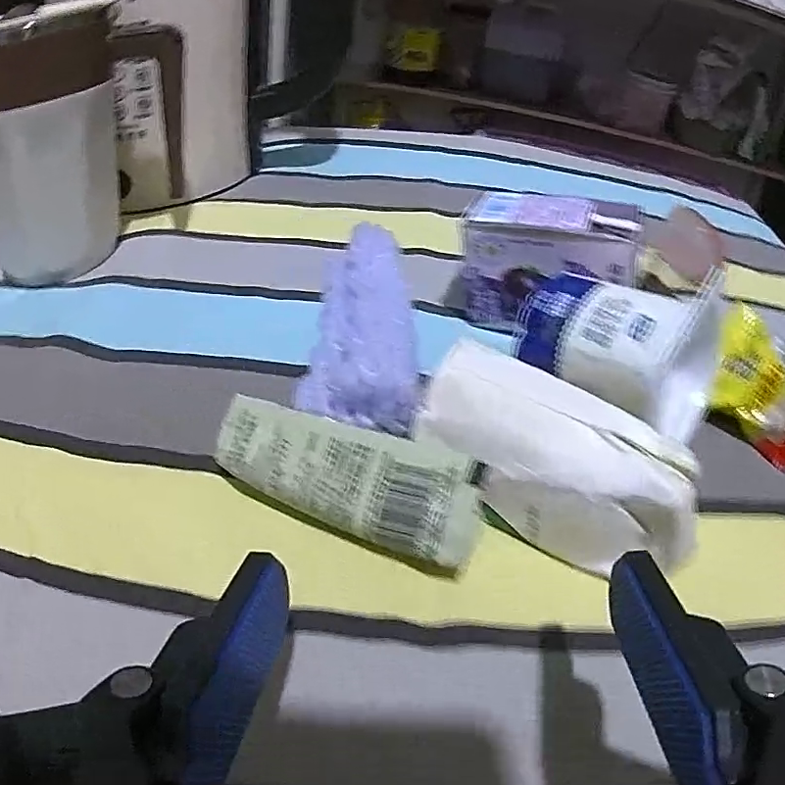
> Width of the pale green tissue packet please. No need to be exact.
3 cm
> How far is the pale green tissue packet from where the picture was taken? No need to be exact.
16 cm
